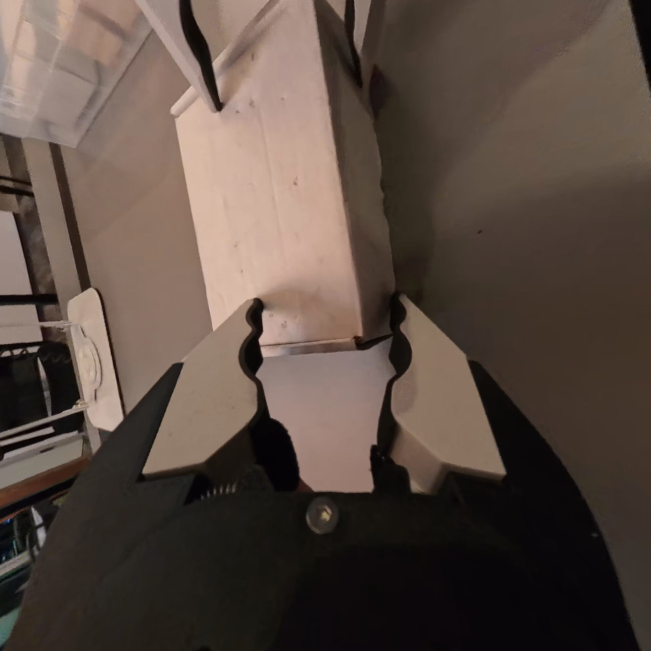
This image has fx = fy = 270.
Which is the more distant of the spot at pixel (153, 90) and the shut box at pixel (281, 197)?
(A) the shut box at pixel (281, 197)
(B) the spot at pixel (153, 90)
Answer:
B
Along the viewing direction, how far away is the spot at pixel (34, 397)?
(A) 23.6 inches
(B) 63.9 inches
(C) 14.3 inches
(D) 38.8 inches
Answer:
B
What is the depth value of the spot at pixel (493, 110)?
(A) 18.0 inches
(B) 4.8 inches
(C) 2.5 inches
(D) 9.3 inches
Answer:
B
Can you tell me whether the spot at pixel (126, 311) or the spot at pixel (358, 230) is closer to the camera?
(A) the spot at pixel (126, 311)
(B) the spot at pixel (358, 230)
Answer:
B
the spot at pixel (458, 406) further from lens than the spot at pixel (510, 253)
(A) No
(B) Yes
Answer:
A
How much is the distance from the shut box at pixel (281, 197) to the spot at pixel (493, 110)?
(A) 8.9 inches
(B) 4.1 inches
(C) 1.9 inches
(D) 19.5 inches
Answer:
B
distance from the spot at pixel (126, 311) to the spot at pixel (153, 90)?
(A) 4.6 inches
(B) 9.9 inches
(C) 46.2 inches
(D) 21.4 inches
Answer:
B
